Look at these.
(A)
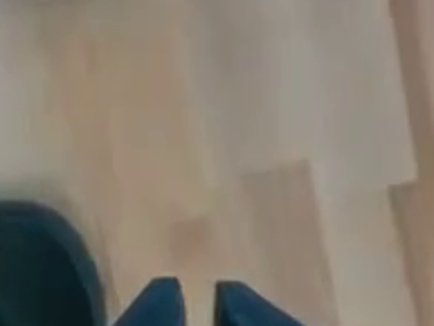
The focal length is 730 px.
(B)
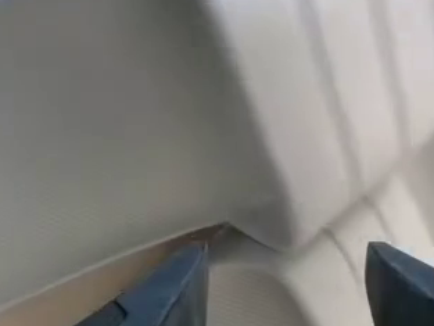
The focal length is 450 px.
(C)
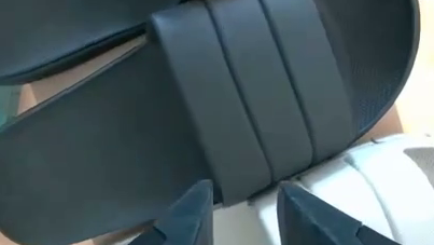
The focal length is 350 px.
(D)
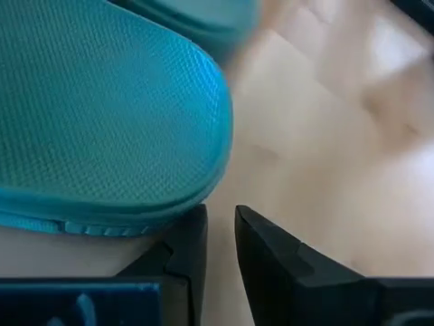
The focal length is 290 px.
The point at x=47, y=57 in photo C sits 18.5 cm from the camera.
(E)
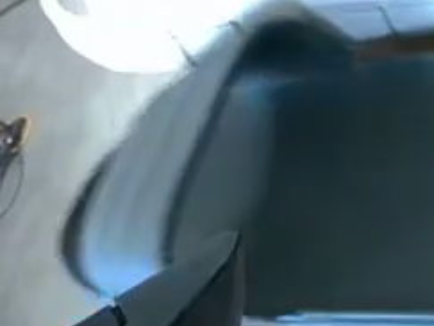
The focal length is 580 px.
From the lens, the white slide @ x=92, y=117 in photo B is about 13.0 cm away.
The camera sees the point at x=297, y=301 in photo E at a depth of 16.0 cm.
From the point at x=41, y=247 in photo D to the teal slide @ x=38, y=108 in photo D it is 4.2 cm.
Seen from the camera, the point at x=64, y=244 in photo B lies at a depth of 13.8 cm.
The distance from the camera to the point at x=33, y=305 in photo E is 230.5 cm.
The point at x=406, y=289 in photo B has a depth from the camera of 7.9 cm.
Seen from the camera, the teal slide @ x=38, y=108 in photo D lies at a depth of 7.5 cm.
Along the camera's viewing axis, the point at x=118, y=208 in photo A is 28.5 cm out.
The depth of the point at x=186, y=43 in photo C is 16.5 cm.
